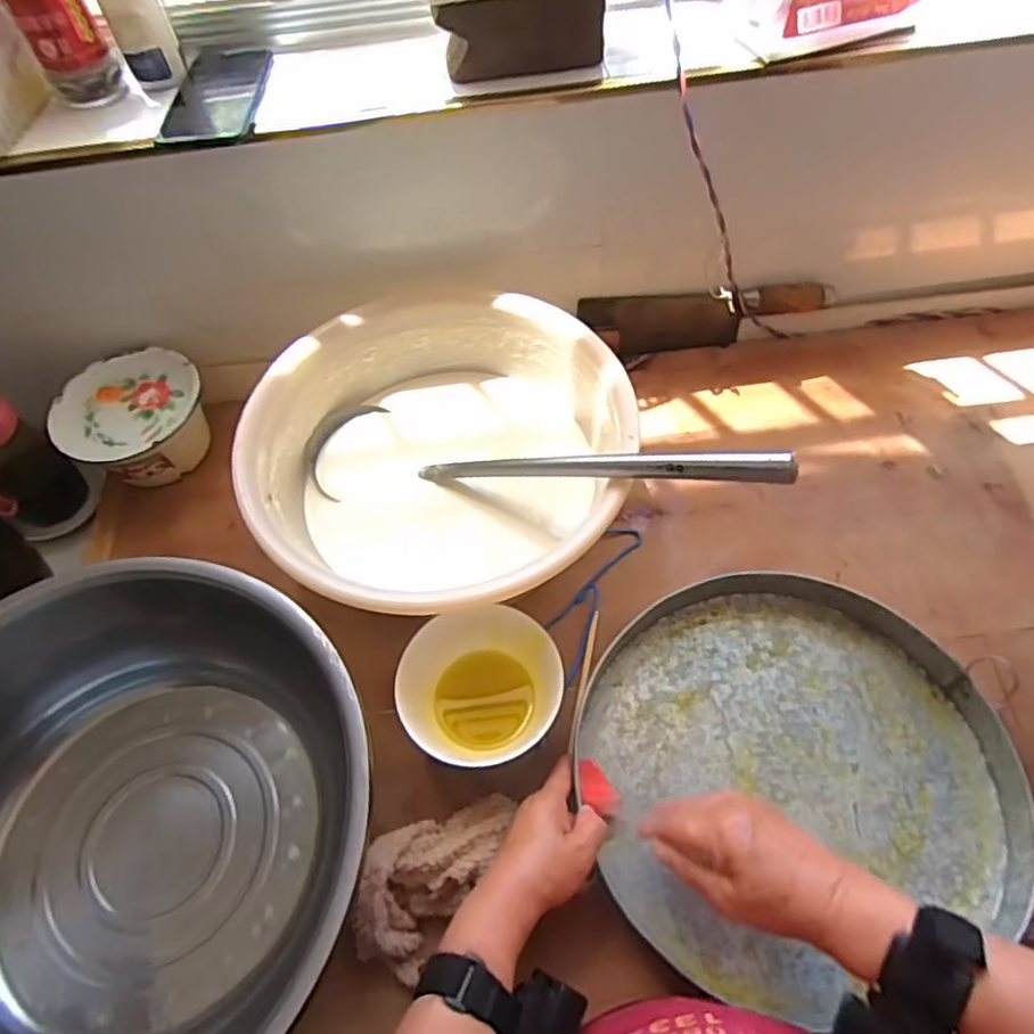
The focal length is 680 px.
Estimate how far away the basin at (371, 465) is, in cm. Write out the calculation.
Edge pixels: (231, 450), (640, 450)
True size ~ 38.4 cm
Apparent size = 640 - 231 = 409 px
Depth = focal length * true size / apparent size = 680 * 38.4 / 409 = 63.8 cm
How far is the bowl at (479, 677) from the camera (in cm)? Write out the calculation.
Edge pixels: (393, 686), (564, 686)
True size ~ 13.8 cm
Apparent size = 564 - 393 = 171 px
Depth = focal length * true size / apparent size = 680 * 13.8 / 171 = 54.9 cm
